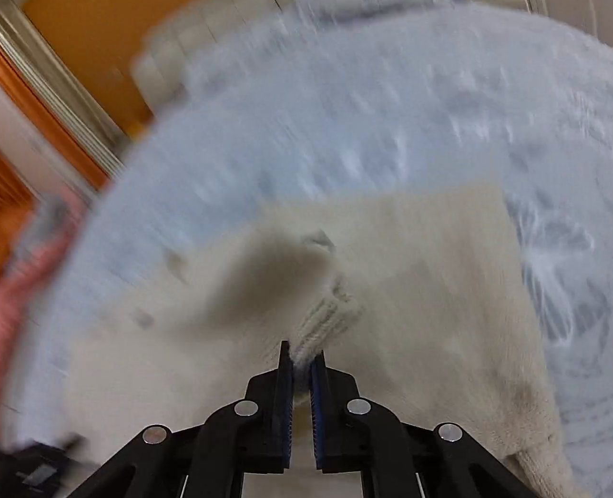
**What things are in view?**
A black gripper is holding part of a cream cloth on a pale blue patterned cover, with some orange and pink fabric at the left.

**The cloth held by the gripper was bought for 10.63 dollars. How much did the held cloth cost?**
The held cloth cost 10.63 dollars.

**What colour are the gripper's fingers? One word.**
Black

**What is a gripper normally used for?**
A gripper is used for grasping and holding objects.

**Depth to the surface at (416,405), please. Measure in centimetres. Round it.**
15 cm

